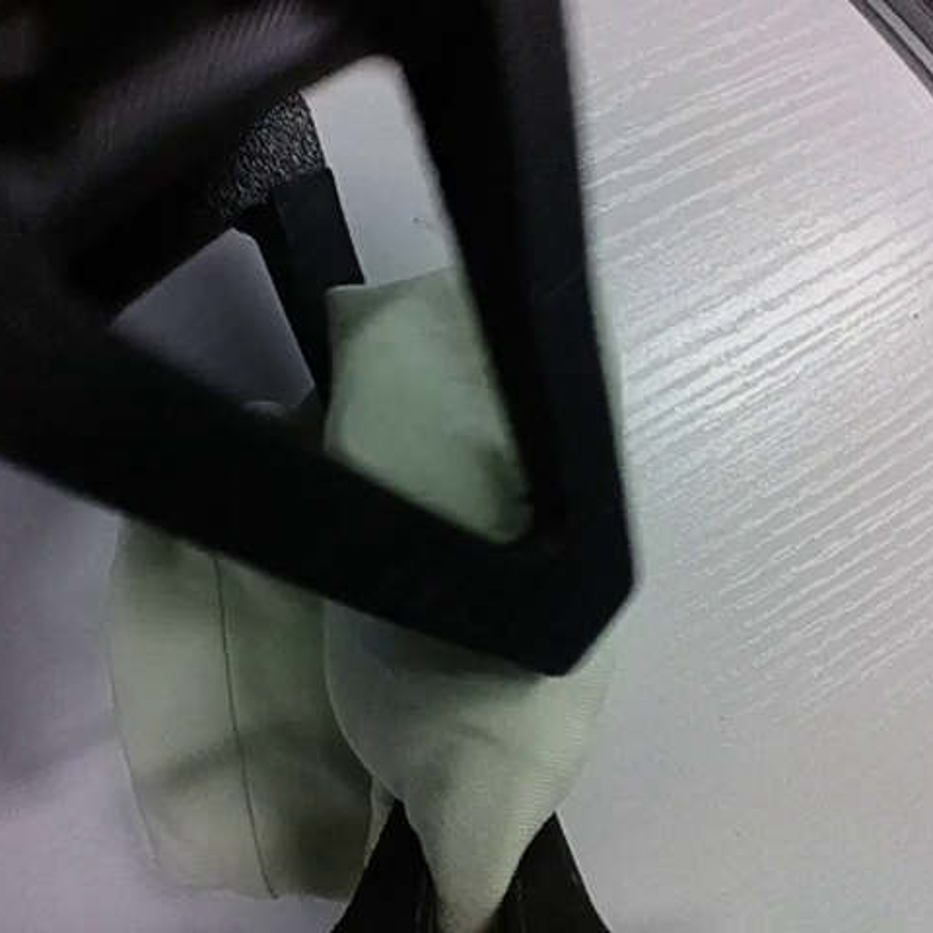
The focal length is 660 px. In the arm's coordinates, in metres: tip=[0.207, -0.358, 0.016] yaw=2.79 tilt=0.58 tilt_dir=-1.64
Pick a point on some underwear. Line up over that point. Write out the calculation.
Underwear: pixel (245, 720)
Where the gripper would land: (467, 797)
Error right in the image ≈ -0.040 m
Error up in the image ≈ 0.008 m
Image right, in the arm's axes = (cos(yaw), sin(yaw)) = (cos(2.79), sin(2.79)) = (-0.939, 0.344)
Image up, in the arm's axes = (-sin(yaw), cos(yaw)) = (-0.344, -0.939)
Move = error right × image right + error up × image up = -0.040 × (-0.939, 0.344) + 0.008 × (-0.344, -0.939) = (0.035, -0.021) m
New position = tip + move = (0.207, -0.358) + (0.035, -0.021) = (0.242, -0.379) m
Distance to move = √(0.035² + (-0.021)²) = 0.041 m
Already lined up (within 0.02 m)? 0.041 ≥ 0.02, so no
